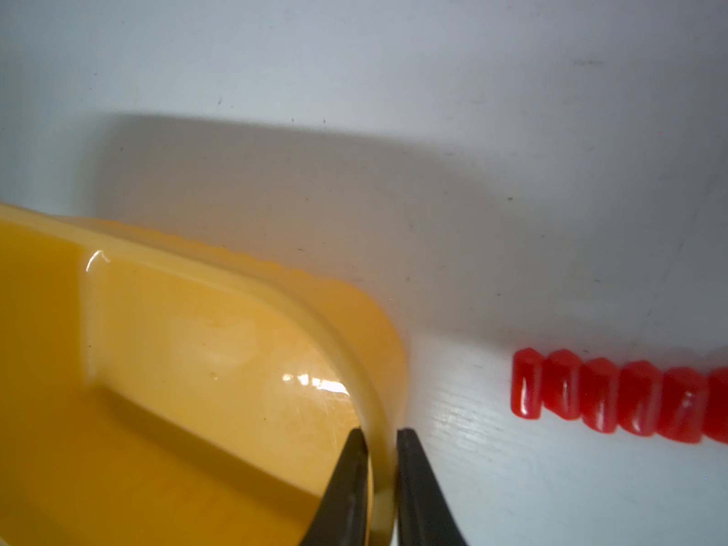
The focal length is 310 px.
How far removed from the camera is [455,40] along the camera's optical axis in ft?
0.378

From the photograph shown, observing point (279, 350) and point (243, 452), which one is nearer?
point (279, 350)

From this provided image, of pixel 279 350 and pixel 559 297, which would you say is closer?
pixel 559 297

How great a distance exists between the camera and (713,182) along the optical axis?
94mm

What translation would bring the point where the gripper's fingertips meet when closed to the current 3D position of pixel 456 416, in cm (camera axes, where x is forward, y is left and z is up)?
(4.0, -3.7, -0.9)

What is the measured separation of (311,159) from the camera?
5.61 inches

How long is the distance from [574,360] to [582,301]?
0.021m

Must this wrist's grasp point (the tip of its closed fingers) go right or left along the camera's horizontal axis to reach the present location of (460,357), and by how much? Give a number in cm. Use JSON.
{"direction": "right", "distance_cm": 3.8}

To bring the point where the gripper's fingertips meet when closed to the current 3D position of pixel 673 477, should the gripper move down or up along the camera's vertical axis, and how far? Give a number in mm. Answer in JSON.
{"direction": "down", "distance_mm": 21}

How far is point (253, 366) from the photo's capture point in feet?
0.541

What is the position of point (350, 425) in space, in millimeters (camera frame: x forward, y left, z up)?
(148, 6, -68)

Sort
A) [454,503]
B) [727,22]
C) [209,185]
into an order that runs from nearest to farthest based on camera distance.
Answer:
[727,22] < [454,503] < [209,185]

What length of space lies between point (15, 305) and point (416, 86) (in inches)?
9.33

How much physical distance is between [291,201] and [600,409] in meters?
0.148

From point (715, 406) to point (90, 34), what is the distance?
1.098 ft

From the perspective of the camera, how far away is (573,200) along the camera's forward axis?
109mm

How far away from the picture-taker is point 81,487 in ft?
0.570

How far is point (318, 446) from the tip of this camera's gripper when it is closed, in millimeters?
74

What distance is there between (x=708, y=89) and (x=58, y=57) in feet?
1.056

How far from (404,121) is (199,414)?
18.7 centimetres

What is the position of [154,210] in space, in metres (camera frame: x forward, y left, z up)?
(0.182, 0.122, 0.034)

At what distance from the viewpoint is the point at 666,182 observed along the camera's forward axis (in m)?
0.099

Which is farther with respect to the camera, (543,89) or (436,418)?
(436,418)

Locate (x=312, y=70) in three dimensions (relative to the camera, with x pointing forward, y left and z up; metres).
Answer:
(0.137, 0.022, 0.084)

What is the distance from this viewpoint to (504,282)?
121 mm

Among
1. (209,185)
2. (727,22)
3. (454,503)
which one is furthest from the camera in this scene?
(209,185)

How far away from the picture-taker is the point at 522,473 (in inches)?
5.07
